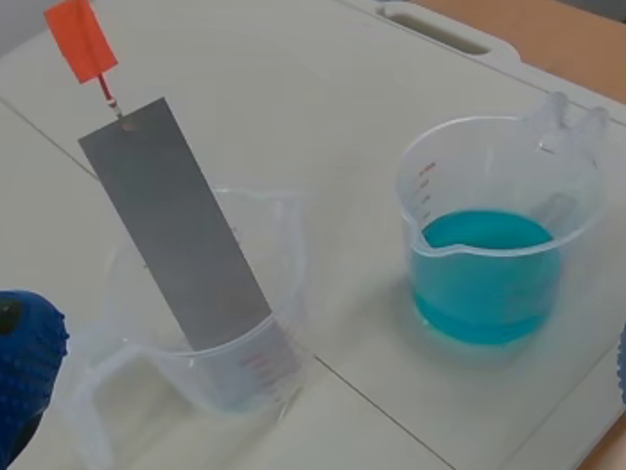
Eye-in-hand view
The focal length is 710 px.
range to the spot at x=155, y=278 = 33.7 cm.
closer: the spot at x=108, y=108 or the spot at x=458, y=296 = The spot at x=458, y=296.
the spot at x=384, y=78 z distance from camera = 53.2 cm.
